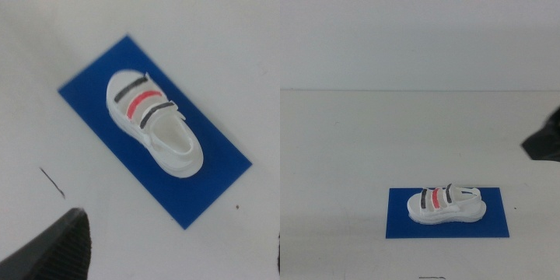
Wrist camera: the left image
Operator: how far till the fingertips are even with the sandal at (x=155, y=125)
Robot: About 21.6 centimetres.
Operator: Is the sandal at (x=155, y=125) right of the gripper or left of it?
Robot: For the sandal at (x=155, y=125), it's left.
